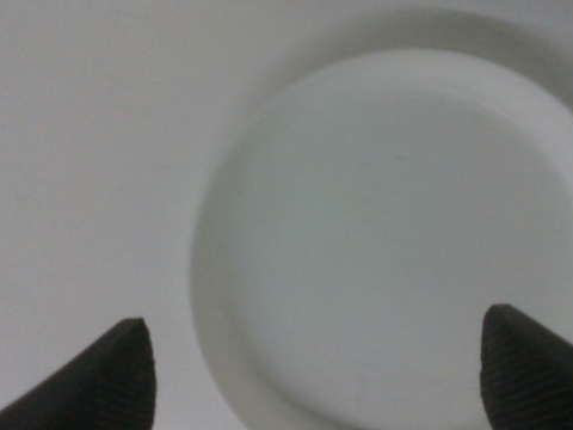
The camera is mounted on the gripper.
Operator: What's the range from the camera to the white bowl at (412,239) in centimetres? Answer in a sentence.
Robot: The distance between the lens and the white bowl at (412,239) is 23.1 cm.
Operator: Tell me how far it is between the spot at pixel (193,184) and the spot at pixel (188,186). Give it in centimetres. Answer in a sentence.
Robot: Measured point to point, the spot at pixel (193,184) and the spot at pixel (188,186) are 0.3 cm apart.
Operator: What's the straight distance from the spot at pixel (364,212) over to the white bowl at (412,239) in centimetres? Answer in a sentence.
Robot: The real-world distance between the spot at pixel (364,212) and the white bowl at (412,239) is approximately 2.4 cm.
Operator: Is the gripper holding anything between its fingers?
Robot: No, the fingers are apart and nothing appears to be held between them.
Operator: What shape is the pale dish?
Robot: It is round.
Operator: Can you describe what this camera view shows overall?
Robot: A pale, round, shallow dish, like a plate or bowl, lies on a light-coloured surface and runs off the right side of the view. Two dark gripper fingers show at the bottom corners. The picture is dim and a little blurry.
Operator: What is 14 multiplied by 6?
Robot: Eighty-four
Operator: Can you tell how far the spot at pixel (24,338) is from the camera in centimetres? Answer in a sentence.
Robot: From where the picture was taken, the spot at pixel (24,338) is about 24.1 cm away.
